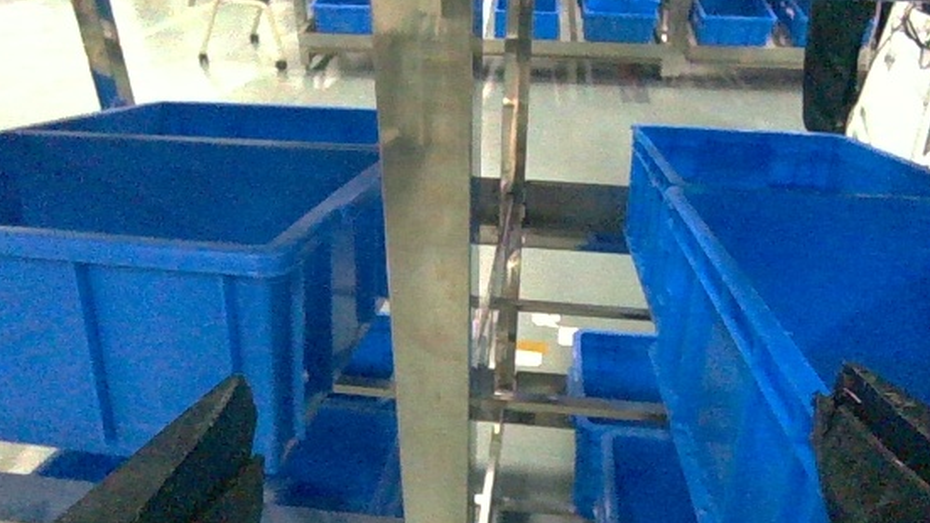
**Question:** Sideways distance, fingertips to the blue tray at (113, 272)? Round it. Spell it out.
**Answer:** left: twenty-four centimetres

**Question:** Give the along-axis distance from the fingertip plane to the blue tray at (113, 272). Round it. Spell it out.
**Answer:** twenty-nine centimetres

